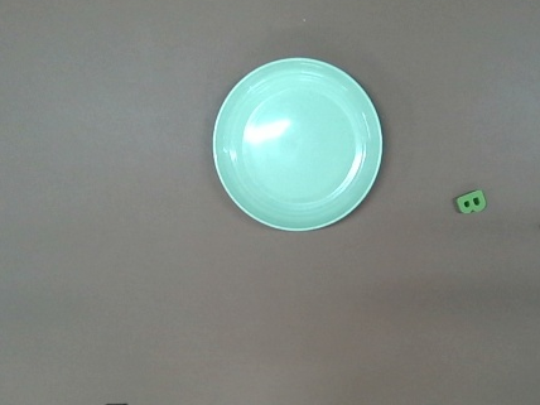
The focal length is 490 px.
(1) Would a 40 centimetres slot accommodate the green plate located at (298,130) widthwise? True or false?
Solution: true
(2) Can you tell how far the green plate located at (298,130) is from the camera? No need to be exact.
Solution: 59 centimetres
